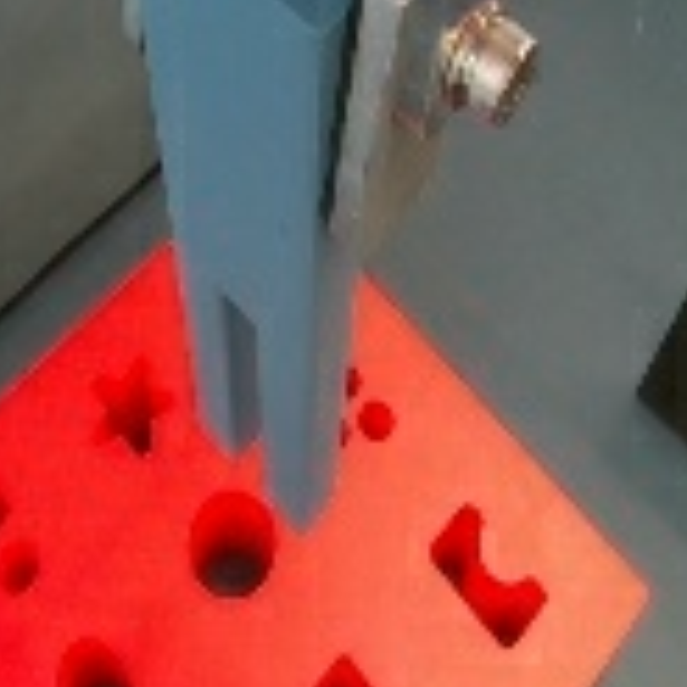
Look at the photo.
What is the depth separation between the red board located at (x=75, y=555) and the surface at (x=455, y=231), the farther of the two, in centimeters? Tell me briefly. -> 14.2 cm.
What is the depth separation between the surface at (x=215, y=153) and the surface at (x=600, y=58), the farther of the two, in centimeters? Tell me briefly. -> 39.9 cm.
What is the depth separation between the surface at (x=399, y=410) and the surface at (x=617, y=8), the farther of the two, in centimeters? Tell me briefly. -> 18.4 cm.
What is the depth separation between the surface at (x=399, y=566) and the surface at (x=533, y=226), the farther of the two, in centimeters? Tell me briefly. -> 13.7 cm.
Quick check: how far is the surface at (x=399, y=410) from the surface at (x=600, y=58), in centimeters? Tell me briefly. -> Best guess: 26.0 cm.
